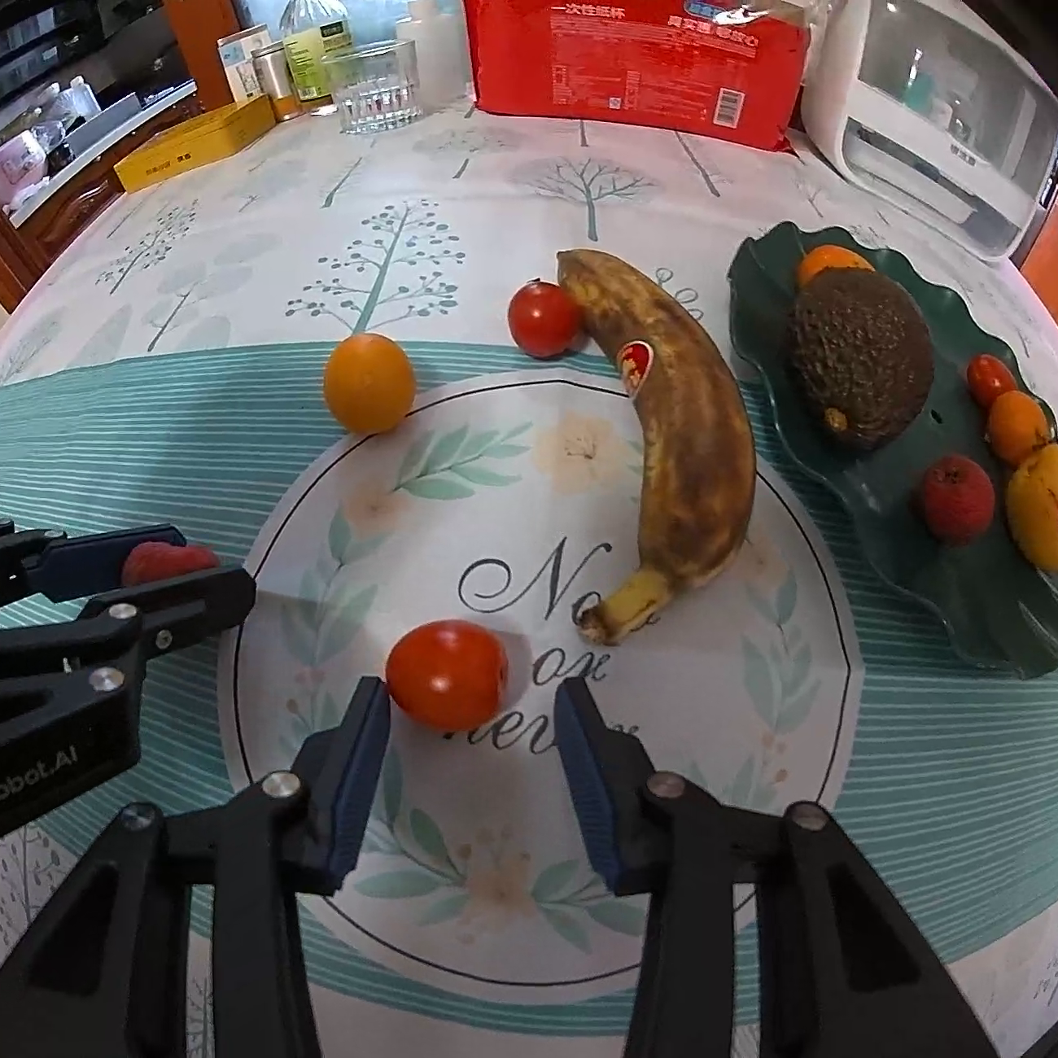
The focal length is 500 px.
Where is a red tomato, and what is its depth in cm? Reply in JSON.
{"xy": [444, 674], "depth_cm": 11.4}
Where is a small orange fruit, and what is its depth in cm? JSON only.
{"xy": [368, 387], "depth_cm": 14.8}
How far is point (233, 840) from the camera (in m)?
0.060
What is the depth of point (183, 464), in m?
0.175
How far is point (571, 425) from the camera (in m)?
0.163
